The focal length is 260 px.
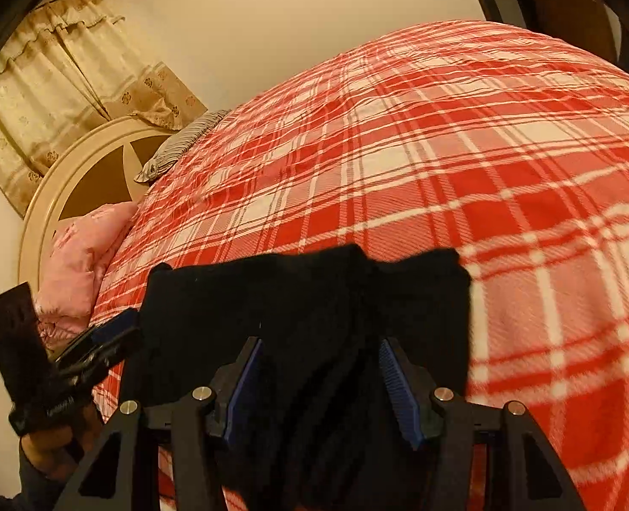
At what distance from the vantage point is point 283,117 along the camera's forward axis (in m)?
0.57

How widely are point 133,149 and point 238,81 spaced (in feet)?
4.00

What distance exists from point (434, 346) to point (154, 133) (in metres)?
1.77

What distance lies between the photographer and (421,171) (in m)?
0.20

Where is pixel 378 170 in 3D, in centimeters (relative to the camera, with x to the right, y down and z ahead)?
(5.8, -8.0, 23.0)

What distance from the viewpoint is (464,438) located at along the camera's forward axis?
0.154ft

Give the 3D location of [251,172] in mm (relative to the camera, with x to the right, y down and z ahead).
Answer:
(-104, -138, 412)

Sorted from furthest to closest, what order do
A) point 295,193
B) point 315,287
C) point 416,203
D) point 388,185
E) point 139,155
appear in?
1. point 139,155
2. point 295,193
3. point 388,185
4. point 416,203
5. point 315,287

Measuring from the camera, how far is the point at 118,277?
0.54 metres

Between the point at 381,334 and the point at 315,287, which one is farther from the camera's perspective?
the point at 315,287

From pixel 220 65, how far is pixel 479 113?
2.38m

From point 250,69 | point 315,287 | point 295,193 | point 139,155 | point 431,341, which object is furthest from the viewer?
point 250,69

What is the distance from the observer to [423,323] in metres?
0.11

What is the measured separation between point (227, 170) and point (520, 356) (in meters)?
0.53

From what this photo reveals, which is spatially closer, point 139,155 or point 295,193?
point 295,193

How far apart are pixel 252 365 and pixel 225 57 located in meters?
2.50

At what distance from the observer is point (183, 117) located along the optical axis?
1.48 metres

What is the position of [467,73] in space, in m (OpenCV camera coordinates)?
(0.238, -0.295, 0.288)

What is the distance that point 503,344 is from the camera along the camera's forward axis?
91mm

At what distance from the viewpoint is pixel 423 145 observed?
0.715 ft

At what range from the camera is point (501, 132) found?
6.91 inches

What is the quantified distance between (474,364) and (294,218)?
0.20 metres

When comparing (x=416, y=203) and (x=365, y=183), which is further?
(x=365, y=183)
